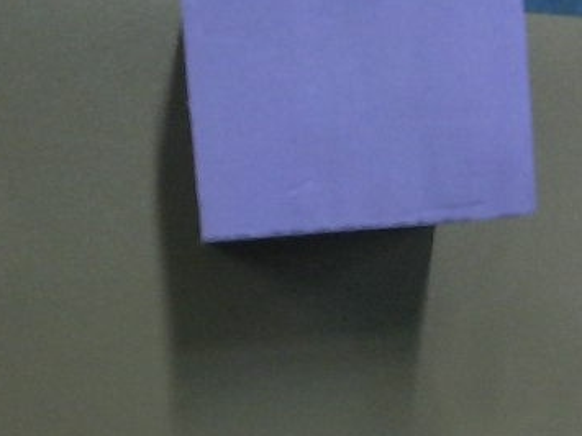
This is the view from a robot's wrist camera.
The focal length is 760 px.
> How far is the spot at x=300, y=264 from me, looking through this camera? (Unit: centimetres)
~19.2 centimeters
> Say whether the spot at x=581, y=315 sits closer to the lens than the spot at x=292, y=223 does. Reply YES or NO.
NO
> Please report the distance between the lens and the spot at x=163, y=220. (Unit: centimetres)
~18.8 centimeters
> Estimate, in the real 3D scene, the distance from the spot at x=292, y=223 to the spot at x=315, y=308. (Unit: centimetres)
~6.3 centimeters
